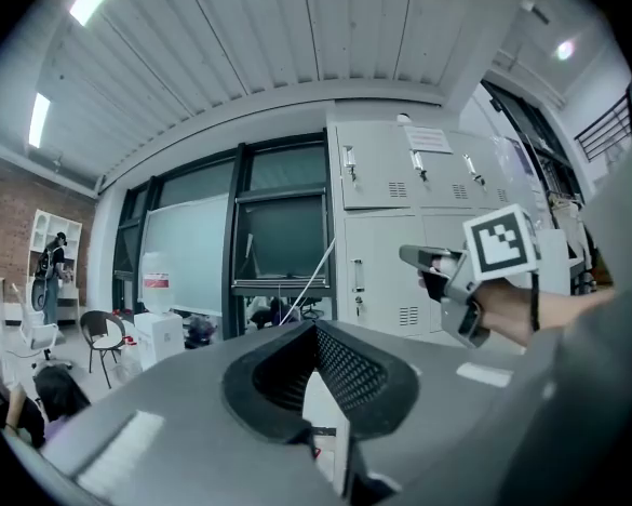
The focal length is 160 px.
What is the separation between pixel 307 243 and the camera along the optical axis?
4.764 ft

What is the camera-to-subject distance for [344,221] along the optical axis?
1.837ft

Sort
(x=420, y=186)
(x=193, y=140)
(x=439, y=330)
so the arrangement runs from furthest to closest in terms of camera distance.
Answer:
(x=193, y=140)
(x=420, y=186)
(x=439, y=330)

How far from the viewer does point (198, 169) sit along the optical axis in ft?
5.558

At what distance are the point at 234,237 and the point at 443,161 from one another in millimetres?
1569

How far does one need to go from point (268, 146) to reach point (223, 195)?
0.729m

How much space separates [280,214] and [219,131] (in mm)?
1129

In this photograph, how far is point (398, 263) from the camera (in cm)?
52.1

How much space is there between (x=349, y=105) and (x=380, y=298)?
1.620 m

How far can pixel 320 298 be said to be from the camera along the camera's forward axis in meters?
1.368

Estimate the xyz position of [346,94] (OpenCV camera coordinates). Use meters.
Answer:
(0.270, -1.417, 1.079)

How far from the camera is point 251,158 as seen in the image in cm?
162.6

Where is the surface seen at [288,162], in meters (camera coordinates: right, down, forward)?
(-0.291, -0.963, 1.581)

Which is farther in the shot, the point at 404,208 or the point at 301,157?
the point at 301,157

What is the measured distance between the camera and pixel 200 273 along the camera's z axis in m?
1.462

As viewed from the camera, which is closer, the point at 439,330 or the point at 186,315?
the point at 439,330

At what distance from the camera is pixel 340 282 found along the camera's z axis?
21.09 inches

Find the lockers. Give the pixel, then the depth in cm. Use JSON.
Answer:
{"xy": [390, 241], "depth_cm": 53.3}
